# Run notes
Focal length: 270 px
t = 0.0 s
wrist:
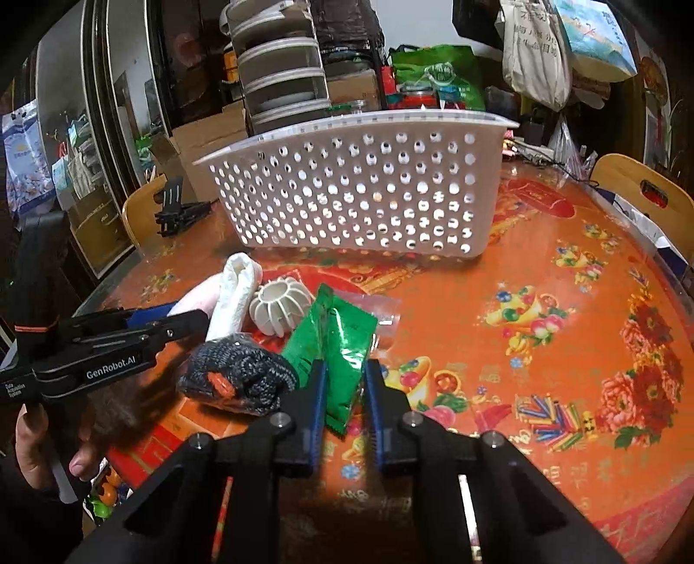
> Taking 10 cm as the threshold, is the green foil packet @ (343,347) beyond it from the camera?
Yes
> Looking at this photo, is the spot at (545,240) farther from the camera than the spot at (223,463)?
Yes
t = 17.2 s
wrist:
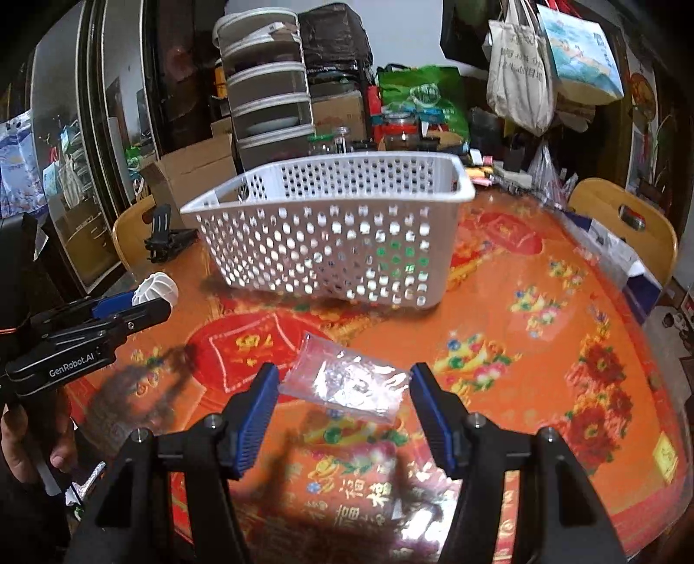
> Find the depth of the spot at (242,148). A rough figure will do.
64 cm
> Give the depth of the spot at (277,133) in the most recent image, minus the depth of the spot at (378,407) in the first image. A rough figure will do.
52 cm
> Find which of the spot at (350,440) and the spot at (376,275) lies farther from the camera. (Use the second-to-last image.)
The spot at (376,275)
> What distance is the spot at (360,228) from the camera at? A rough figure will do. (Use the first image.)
22 cm
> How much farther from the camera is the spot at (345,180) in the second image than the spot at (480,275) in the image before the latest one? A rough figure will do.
17 cm
